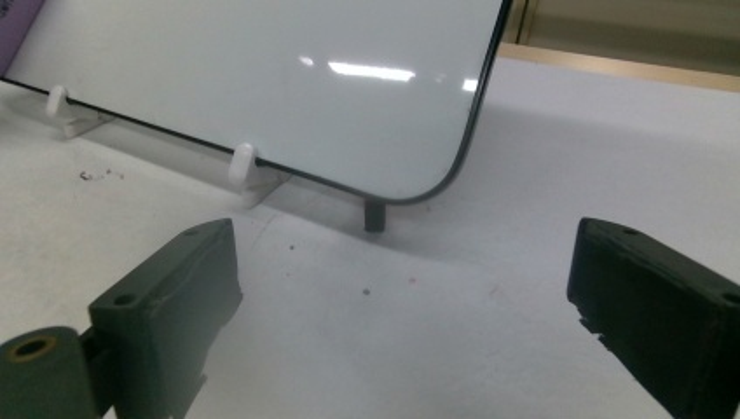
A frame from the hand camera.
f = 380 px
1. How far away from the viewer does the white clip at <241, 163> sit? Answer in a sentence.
The camera is 0.197 meters from the white clip at <241, 163>.
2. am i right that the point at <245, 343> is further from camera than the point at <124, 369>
yep
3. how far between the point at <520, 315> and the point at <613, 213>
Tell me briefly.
Approximately 0.092 meters.
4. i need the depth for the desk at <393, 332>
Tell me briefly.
Approximately 0.156 meters.
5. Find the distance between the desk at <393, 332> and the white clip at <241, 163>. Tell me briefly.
Straight line: 0.114 meters.
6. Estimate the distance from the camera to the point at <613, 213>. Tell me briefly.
Close to 0.204 meters.
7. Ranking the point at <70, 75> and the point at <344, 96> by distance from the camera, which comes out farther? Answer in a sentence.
The point at <70, 75> is more distant.
